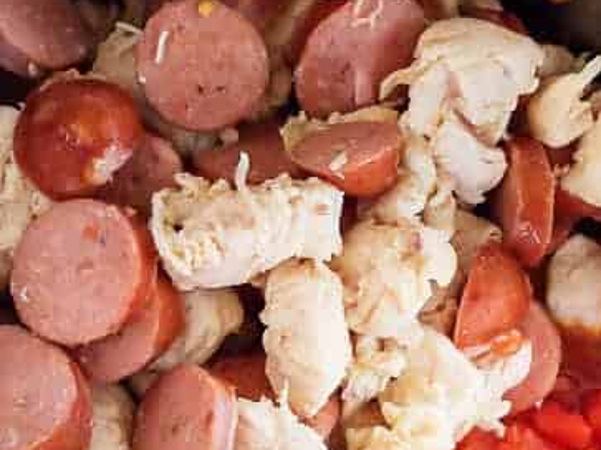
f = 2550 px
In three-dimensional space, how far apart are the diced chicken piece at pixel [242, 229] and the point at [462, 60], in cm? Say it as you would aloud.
Six centimetres.

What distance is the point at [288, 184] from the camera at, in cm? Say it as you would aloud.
Fifty-three centimetres.

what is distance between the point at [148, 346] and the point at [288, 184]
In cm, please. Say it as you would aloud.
Four centimetres.

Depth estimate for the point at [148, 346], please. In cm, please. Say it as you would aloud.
Fifty-three centimetres.

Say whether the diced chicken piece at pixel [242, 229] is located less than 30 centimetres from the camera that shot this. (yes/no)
No.

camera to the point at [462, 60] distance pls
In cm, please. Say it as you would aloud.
Fifty-three centimetres.

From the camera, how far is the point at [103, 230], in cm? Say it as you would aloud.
Fifty-two centimetres.

